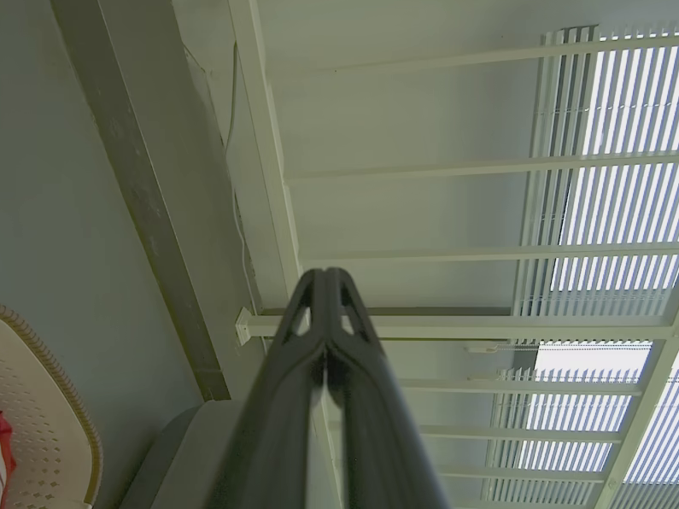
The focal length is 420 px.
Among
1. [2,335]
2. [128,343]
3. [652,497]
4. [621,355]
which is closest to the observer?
[2,335]

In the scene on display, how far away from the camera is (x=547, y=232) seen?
0.956 metres

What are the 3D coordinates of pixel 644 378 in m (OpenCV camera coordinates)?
(0.747, 0.305, 1.045)

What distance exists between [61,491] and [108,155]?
0.512 metres

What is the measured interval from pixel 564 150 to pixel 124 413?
1002mm

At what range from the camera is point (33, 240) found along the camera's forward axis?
0.530 meters

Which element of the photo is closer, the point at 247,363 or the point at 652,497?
the point at 247,363

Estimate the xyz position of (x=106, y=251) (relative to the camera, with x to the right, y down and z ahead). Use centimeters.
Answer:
(-39.6, -0.5, 67.6)

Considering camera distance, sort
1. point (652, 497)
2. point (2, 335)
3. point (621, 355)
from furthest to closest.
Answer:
1. point (652, 497)
2. point (621, 355)
3. point (2, 335)

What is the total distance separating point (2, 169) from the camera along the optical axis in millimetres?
487

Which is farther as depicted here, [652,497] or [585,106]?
[652,497]

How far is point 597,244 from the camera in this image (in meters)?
0.921

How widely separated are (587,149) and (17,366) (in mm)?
1022

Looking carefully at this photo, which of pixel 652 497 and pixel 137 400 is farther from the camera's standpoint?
pixel 652 497

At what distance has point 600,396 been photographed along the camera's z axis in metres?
1.131

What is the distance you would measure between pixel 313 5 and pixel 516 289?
802mm

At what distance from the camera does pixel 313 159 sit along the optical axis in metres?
1.052

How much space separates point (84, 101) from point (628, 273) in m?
1.186

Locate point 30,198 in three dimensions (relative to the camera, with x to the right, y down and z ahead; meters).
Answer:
(-0.419, -0.076, 0.528)

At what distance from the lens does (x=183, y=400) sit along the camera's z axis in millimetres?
895

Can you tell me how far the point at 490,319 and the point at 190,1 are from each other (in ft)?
3.097

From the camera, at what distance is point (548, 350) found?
3.605 feet

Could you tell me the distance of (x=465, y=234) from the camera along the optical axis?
1112 millimetres
